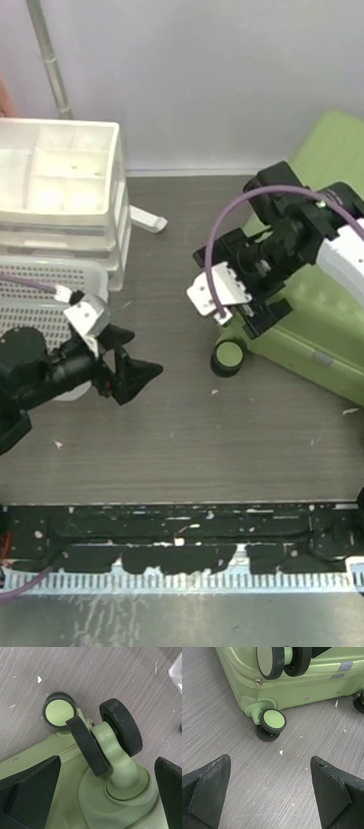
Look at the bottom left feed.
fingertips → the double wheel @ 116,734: 2.8 cm
